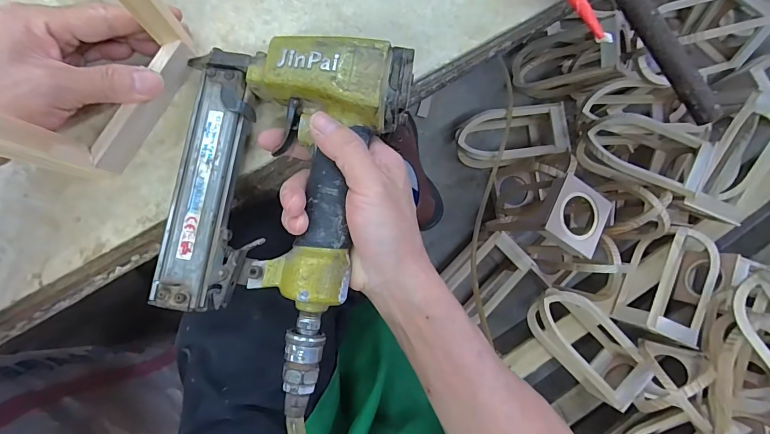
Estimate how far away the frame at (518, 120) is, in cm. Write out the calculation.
Edges: (456, 143), (567, 125)
Physical span ≈ 28.3 cm
Span in the image = sqrt((567 - 456)^2 + (143 - 125)^2) = 112 px
Focal length ≈ 380 px
Depth = focal length * physical span / span in the image = 380 * 28.3 / 112 = 96.0 cm
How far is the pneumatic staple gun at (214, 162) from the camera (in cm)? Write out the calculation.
Edges: (300, 35), (302, 301)
Physical span ≈ 17.0 cm
Span in the image = sqrt((302 - 300)^2 + (301 - 35)^2) = 266 px
Depth = focal length * physical span / span in the image = 380 * 17.0 / 266 = 24.3 cm
